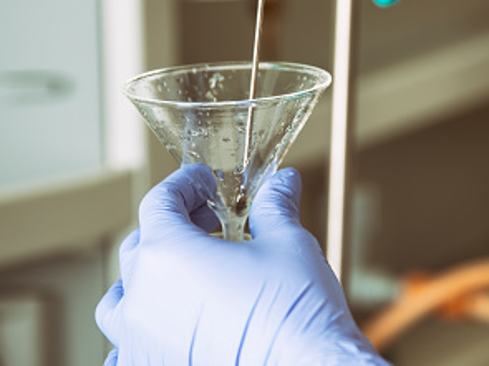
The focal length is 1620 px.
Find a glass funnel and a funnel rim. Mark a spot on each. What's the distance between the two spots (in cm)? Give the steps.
Glass funnel: pixel (229, 123), depth ≈ 69.4 cm
Funnel rim: pixel (229, 65), depth ≈ 76.0 cm
Offset across the image ≈ 2.7 cm
Depth offset = 76.0 - 69.4 = 6.6 cm
Distance = sqrt(offset across the image^2 + depth offset^2) = sqrt(2.7^2 + 6.6^2) = 7.1 cm
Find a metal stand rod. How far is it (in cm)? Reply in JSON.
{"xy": [340, 121], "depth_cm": 93.7}
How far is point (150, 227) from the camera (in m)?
0.706
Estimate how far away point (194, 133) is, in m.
0.701
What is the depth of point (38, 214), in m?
1.039
